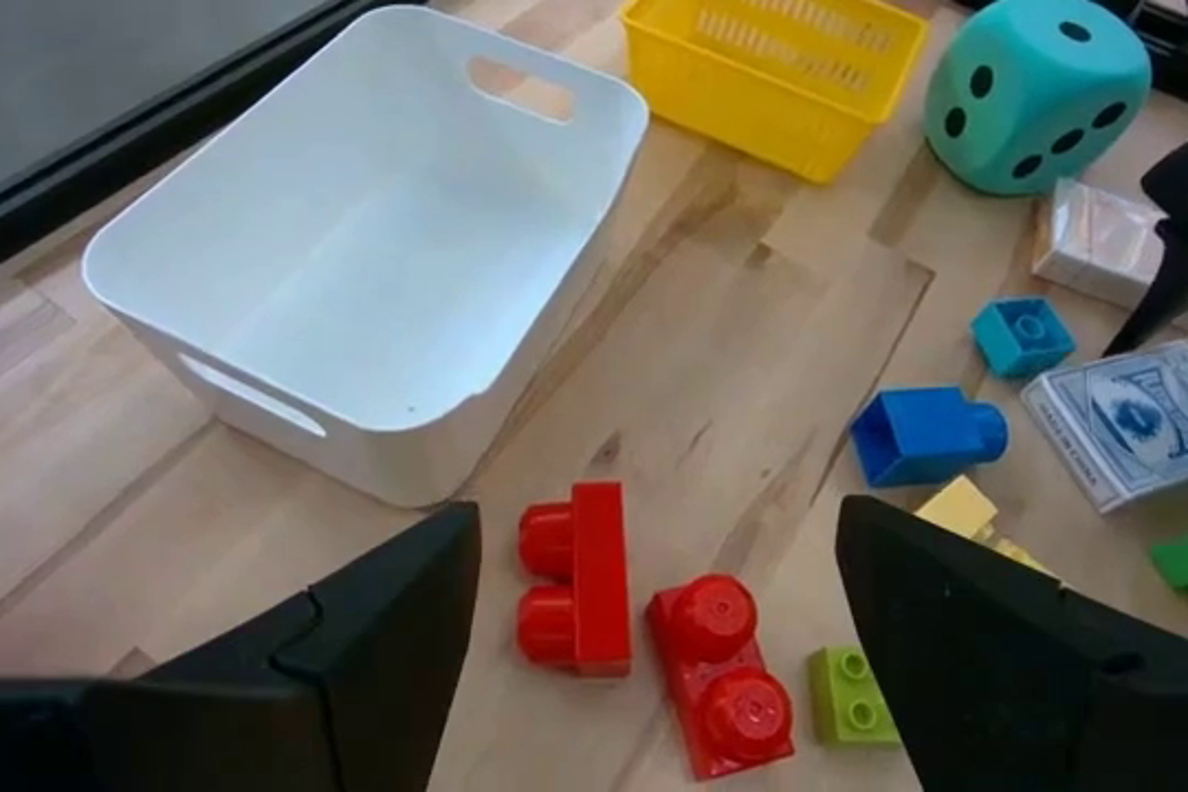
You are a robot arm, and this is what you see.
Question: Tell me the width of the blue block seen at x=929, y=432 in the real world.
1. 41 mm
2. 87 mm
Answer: 1. 41 mm

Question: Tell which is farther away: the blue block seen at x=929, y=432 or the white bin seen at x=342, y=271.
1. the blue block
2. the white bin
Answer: 2. the white bin

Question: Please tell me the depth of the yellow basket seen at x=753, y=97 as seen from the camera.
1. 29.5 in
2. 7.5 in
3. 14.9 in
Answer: 3. 14.9 in

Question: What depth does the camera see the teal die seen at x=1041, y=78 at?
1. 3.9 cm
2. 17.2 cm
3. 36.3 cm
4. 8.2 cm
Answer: 3. 36.3 cm

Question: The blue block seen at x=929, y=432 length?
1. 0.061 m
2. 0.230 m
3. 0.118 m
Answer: 1. 0.061 m

